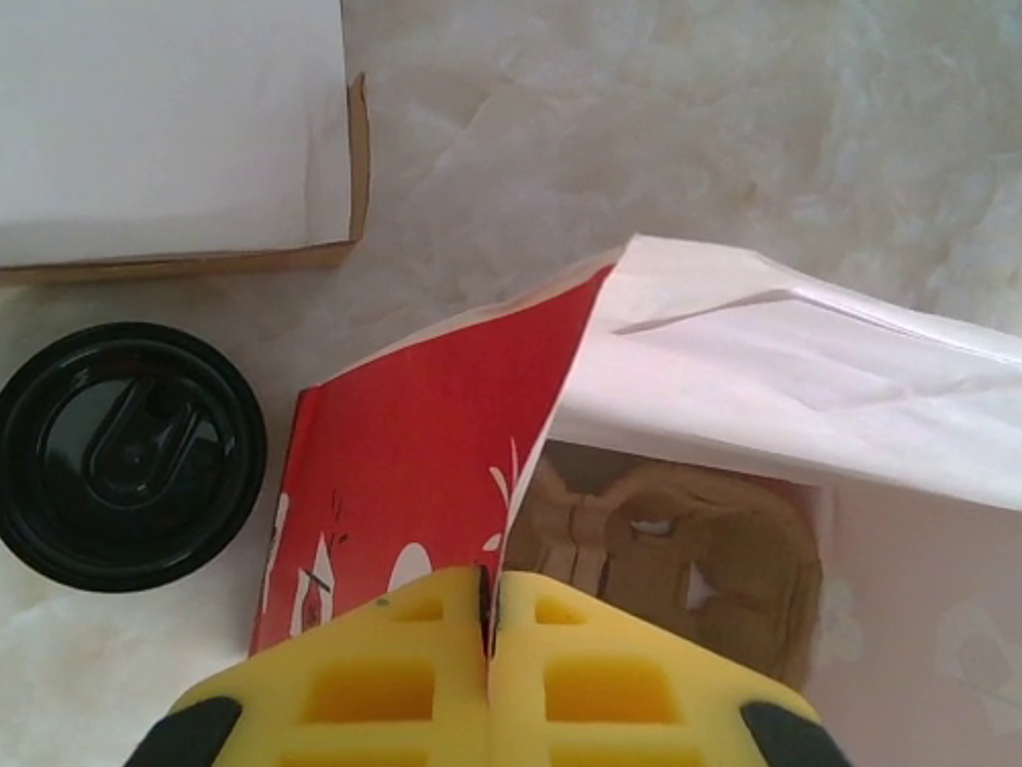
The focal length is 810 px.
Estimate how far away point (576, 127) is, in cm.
36.0
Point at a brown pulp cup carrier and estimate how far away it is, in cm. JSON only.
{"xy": [694, 549], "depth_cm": 31.4}
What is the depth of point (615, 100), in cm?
36.6
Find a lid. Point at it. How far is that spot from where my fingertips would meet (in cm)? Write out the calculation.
Where the fingertips would meet: at (491, 613), depth ≈ 9.4 cm
Lid: at (123, 441), depth ≈ 28.4 cm
Forward = object depth − fingertip depth = 28.4 − 9.4 = 19.0 cm
Right of the fingertips ≈ -12.9 cm
Down from the fingertips ≈ 0.9 cm
Total distance = √(forward² + right² + down²) = √(19.0² + (-12.9)² + 0.9²) = 23.0 cm
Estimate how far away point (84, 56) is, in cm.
27.3
